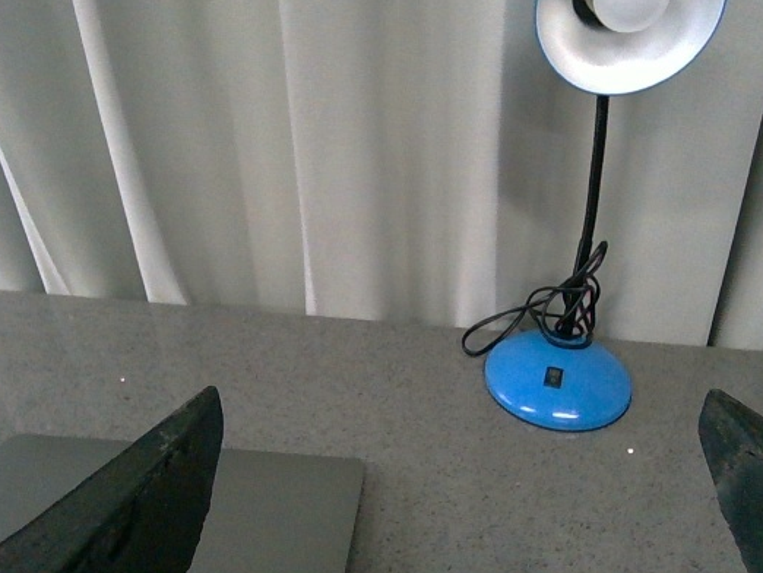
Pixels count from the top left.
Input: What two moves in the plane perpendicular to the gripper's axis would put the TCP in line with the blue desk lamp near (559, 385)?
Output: Right by 13 cm, down by 27 cm
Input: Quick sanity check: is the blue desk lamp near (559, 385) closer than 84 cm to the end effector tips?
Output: Yes
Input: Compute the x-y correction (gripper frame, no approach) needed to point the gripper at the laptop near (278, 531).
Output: Left by 10 cm, down by 29 cm
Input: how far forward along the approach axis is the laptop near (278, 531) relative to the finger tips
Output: 19 cm
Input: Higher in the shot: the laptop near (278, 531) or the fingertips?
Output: The fingertips
